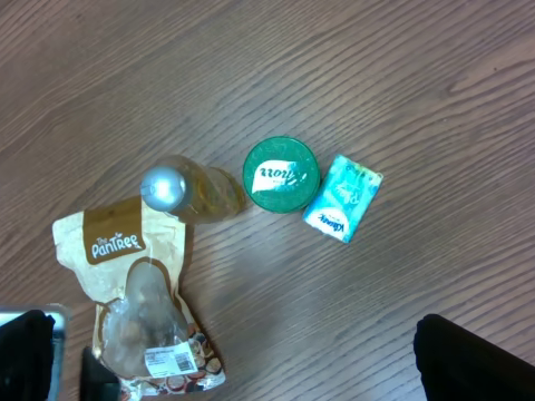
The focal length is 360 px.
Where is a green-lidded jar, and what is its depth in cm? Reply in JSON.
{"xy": [282, 173], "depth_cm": 29.9}
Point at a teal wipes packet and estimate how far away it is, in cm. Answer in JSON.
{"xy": [333, 213], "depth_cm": 35.2}
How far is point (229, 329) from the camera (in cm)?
39.6
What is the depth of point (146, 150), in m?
0.417
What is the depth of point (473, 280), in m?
0.353
